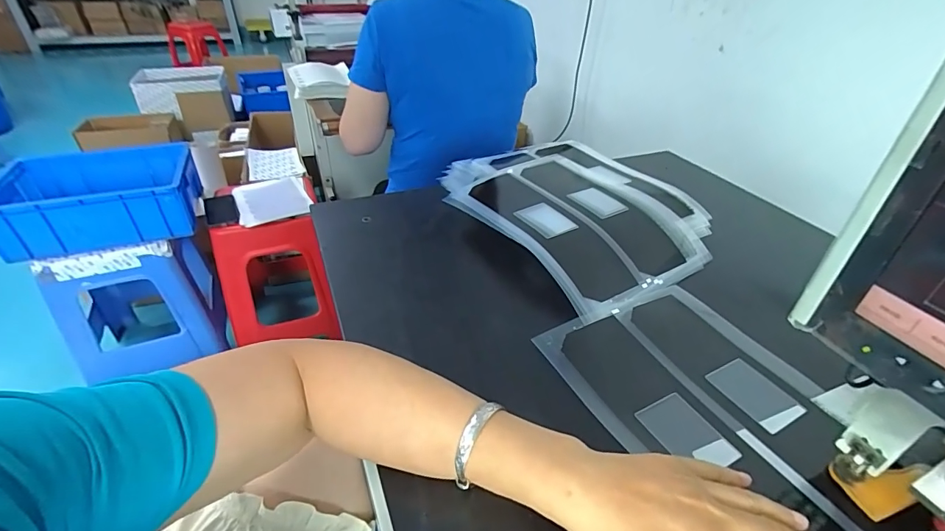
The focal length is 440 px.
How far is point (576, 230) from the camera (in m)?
0.612
